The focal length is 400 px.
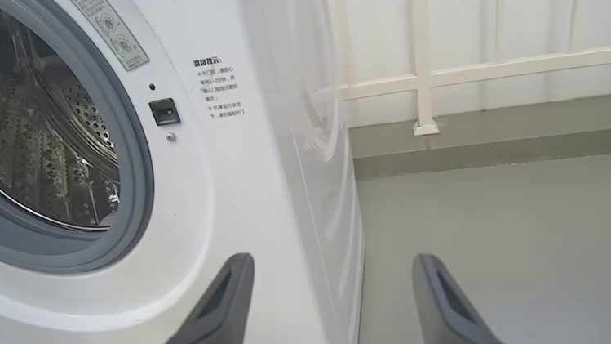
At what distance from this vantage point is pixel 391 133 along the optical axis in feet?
3.33

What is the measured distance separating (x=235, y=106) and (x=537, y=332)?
544mm

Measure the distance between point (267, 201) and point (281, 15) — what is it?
16.1cm

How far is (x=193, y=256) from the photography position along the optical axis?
40.0cm

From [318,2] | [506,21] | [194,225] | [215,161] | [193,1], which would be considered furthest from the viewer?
[506,21]

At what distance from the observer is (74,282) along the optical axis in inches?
18.17

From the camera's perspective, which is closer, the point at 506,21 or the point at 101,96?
the point at 101,96

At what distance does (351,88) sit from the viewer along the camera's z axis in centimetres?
94.5

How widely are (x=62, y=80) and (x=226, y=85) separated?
0.51m

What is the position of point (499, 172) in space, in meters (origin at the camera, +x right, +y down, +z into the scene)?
(0.490, 0.002, 0.997)

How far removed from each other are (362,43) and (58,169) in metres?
0.67

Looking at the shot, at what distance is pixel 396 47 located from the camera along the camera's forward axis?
94.3 centimetres

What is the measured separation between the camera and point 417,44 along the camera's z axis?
91.3cm

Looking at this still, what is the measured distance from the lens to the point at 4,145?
575mm

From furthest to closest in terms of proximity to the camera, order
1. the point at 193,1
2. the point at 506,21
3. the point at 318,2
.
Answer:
1. the point at 506,21
2. the point at 318,2
3. the point at 193,1

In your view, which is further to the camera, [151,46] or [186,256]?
[186,256]

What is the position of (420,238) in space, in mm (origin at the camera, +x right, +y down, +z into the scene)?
(240, 138, 823)

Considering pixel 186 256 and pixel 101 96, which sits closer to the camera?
pixel 101 96

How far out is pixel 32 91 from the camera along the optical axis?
65.6 cm

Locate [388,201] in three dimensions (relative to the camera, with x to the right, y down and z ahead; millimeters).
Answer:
(202, 72, 964)

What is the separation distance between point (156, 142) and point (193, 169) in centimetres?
3.9

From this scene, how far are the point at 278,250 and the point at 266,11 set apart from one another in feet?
0.65

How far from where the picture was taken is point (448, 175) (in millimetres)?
1024
